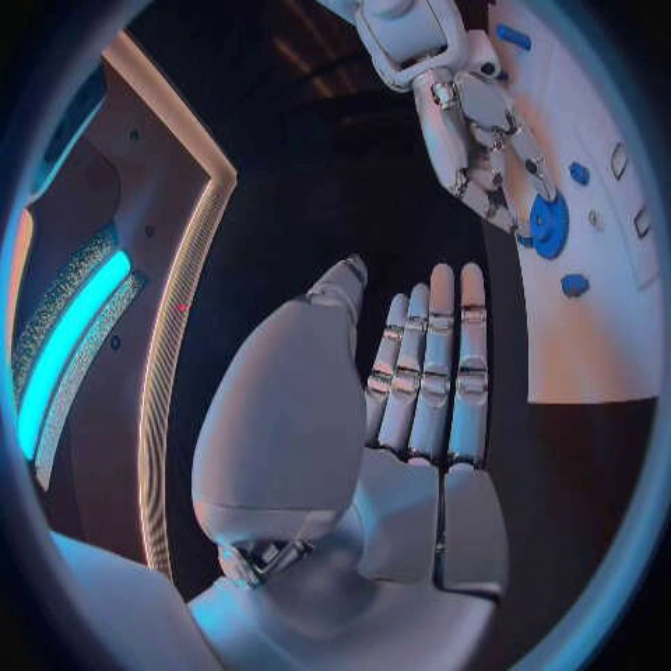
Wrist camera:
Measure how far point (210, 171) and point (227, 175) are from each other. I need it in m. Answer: Approx. 0.19m.
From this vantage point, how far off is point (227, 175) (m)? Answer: Approx. 1.49m.
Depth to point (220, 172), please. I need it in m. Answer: Approx. 1.42m.
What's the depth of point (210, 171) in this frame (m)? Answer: Approx. 1.34m.
